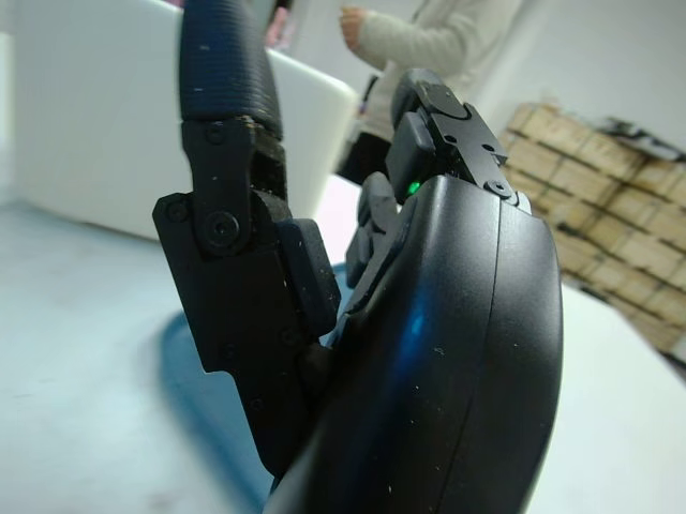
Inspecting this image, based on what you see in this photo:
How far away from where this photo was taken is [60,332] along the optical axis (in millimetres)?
166

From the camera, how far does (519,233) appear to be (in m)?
0.081

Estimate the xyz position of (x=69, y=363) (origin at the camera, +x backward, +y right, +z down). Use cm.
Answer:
(-15.6, -12.9, 5.4)

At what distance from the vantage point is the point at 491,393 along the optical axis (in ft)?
0.201

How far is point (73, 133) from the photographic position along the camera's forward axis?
206 millimetres

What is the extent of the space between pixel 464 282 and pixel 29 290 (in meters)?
0.229

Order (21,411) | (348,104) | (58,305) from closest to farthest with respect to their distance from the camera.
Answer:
(21,411) < (58,305) < (348,104)

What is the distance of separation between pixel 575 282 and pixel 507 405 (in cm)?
412.2

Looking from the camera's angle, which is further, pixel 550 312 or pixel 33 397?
pixel 33 397

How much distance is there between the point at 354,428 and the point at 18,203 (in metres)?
0.302

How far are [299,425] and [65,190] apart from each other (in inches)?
9.78

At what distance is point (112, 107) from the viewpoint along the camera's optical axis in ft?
0.663

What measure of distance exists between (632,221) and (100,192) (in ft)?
13.216

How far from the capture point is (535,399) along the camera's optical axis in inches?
2.48

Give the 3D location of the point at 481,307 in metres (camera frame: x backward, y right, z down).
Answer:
(-0.068, 0.031, 0.012)

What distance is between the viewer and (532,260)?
78 mm

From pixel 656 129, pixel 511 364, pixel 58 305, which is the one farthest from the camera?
pixel 656 129

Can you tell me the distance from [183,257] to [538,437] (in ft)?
0.270

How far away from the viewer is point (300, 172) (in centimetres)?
23.7

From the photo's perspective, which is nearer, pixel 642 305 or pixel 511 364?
pixel 511 364

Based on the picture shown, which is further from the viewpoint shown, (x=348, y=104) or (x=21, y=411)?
(x=348, y=104)

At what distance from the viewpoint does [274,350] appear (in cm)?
7.5

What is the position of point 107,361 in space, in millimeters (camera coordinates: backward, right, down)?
(-164, -116, 55)
